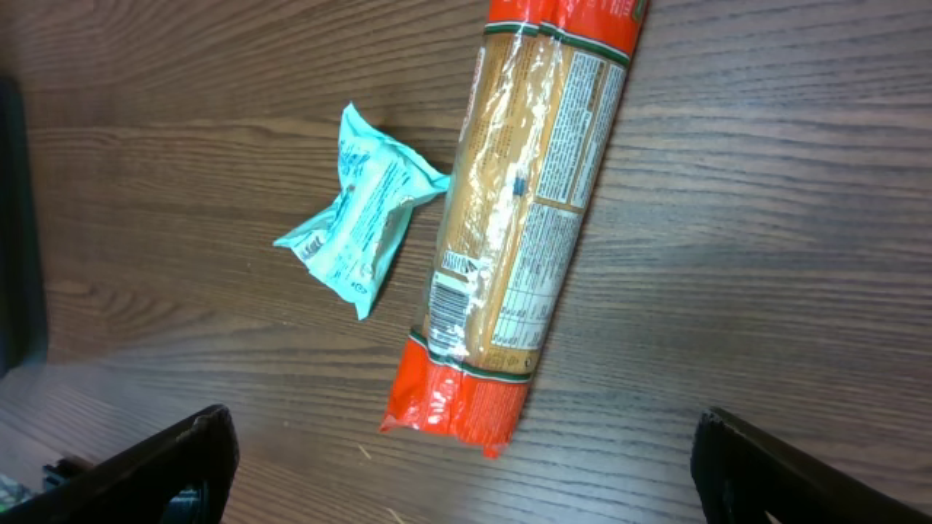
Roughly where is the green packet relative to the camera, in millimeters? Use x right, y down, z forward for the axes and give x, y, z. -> [-77, -11, 309]
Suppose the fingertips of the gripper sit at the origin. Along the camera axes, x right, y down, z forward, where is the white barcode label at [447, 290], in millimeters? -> [-8, -18, 168]
